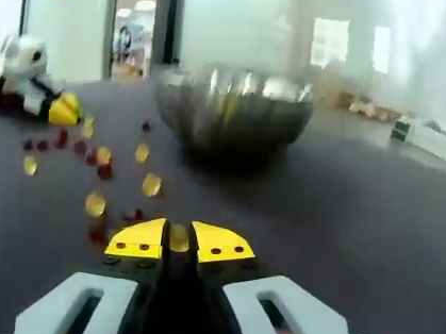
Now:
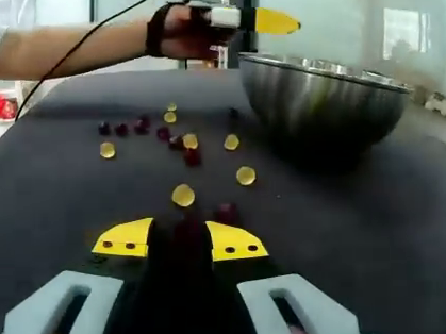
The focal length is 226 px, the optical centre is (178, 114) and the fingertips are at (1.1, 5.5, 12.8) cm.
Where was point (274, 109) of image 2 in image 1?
[178, 122]
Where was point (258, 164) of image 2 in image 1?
[166, 173]
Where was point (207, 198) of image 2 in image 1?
[117, 208]
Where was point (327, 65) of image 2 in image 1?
[234, 79]
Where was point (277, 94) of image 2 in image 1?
[179, 108]
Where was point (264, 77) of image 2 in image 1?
[168, 93]
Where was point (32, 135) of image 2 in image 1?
out of view
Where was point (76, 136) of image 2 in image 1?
[1, 152]
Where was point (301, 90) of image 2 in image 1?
[204, 105]
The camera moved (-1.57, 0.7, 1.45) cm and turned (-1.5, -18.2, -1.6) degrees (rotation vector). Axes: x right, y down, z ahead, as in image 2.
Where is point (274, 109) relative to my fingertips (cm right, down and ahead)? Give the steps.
Same point in image 1: (178, 122)
Lens distortion: too large to triangulate
Estimated depth ~ 17.8 cm
Right of the camera ~ 8.1 cm
Down from the camera ~ -0.5 cm
From the fingertips = (right, down, depth) - fingertips = (8.1, -0.5, 17.8) - (1.1, 5.5, 12.8) = (7.0, -6.0, 5.0) cm
Would the fingertips close on that exact spot? no
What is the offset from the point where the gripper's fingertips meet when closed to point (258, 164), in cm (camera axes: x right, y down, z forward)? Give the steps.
Same point in image 1: (166, 173)
Lens distortion: too large to triangulate
Estimated depth ~ 18.8 cm
Right of the camera ~ 7.1 cm
Down from the camera ~ 4.4 cm
From the fingertips = (right, down, depth) - fingertips = (7.1, 4.4, 18.8) - (1.1, 5.5, 12.8) = (6.0, -1.1, 6.0) cm
Would the fingertips close on that exact spot? no
